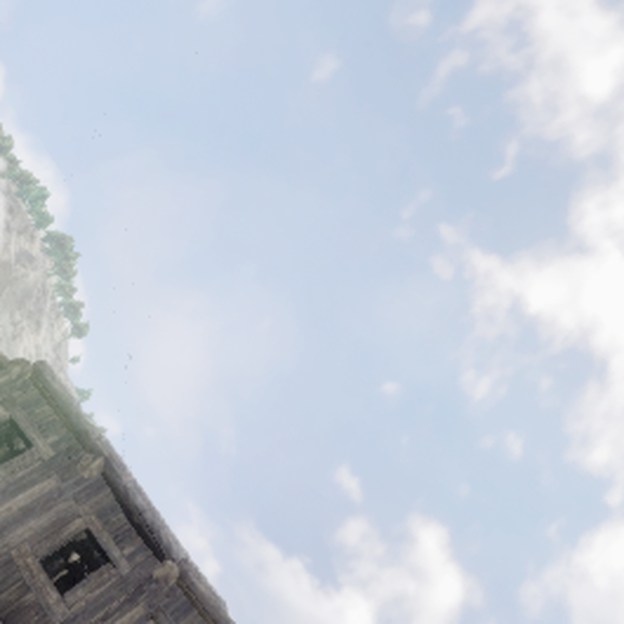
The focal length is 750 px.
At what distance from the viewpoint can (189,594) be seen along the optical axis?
1269 cm

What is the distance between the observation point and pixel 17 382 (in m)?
13.4

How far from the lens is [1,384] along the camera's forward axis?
13.3 meters

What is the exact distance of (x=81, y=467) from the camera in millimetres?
13083

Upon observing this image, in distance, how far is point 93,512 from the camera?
41.8ft

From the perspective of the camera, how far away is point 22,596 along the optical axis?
38.8ft

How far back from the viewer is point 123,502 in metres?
13.1

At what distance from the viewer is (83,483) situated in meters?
13.0

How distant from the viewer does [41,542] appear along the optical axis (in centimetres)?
1227
